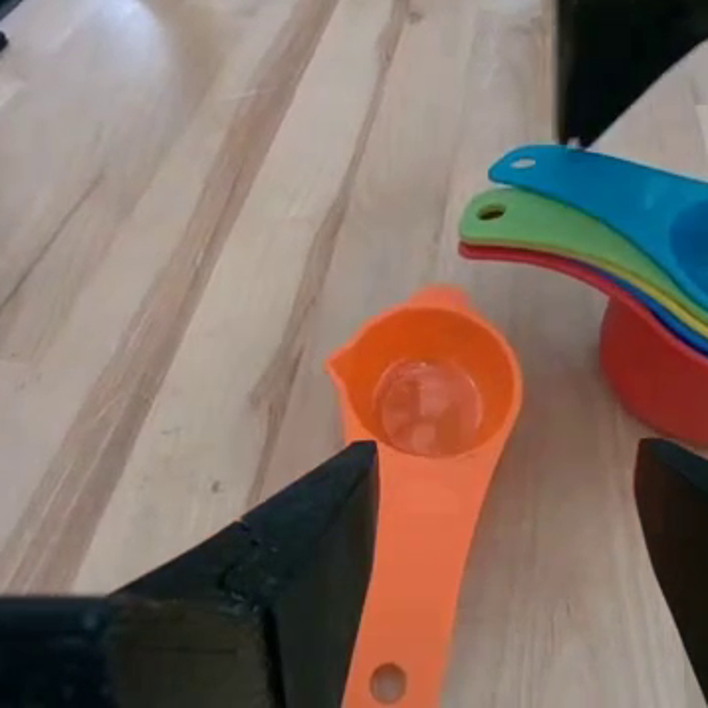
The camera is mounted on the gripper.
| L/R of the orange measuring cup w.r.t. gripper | left |
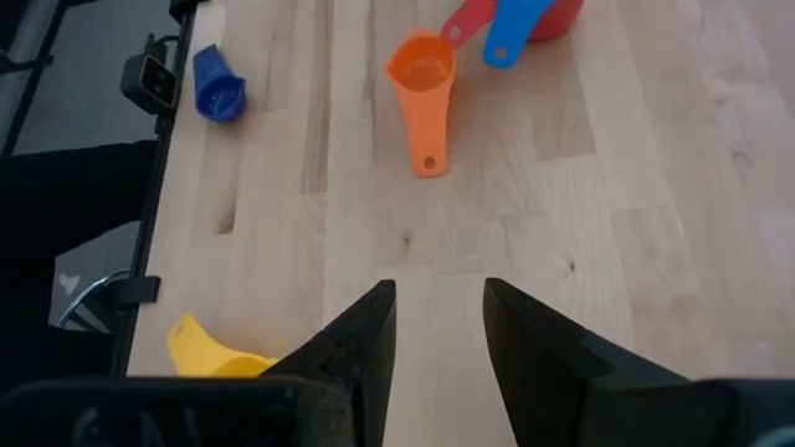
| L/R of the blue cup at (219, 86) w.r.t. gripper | left |
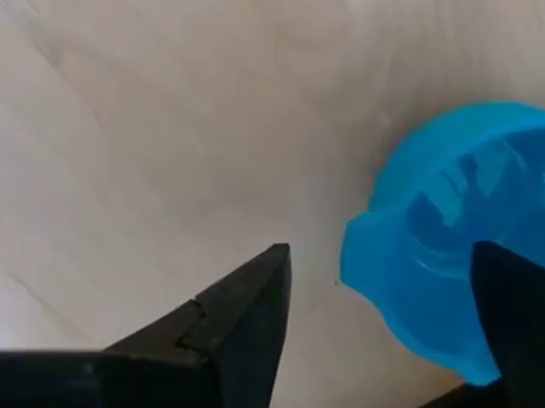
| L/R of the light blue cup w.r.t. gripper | right |
